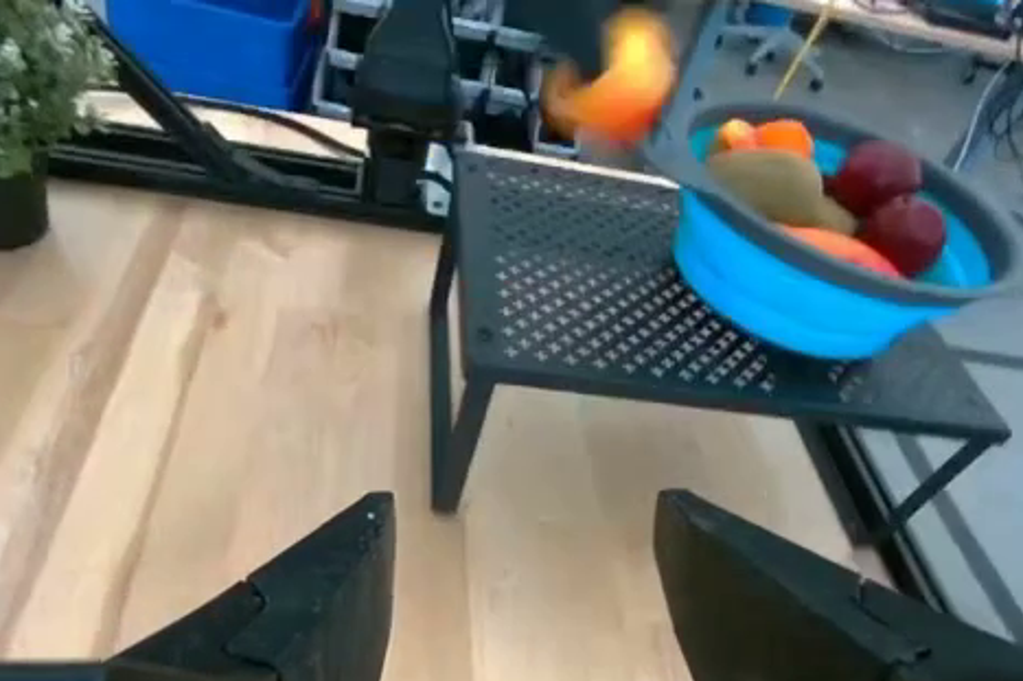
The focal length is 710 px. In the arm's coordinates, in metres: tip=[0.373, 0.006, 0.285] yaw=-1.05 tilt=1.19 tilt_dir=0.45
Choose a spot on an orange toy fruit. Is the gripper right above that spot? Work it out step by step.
Orange toy fruit: pixel (614, 106)
Going straight down, the gripper lands: below the image
Error right in the image ≈ 0.027 m
Error up in the image ≈ 0.118 m
Image right, in the arm's axes = (cos(yaw), sin(yaw)) = (cos(-1.05), sin(-1.05)) = (0.498, -0.867)
Image up, in the arm's axes = (-sin(yaw), cos(yaw)) = (0.867, 0.498)
Move = error right × image right + error up × image up = 0.027 × (0.498, -0.867) + 0.118 × (0.867, 0.498) = (0.116, 0.035) m
New position = tip + move = (0.373, 0.006) + (0.116, 0.035) = (0.489, 0.041) m
Distance to move = √(0.116² + 0.035²) = 0.121 m
Lined up (within 0.02 m)? 0.121 ≥ 0.02, so no
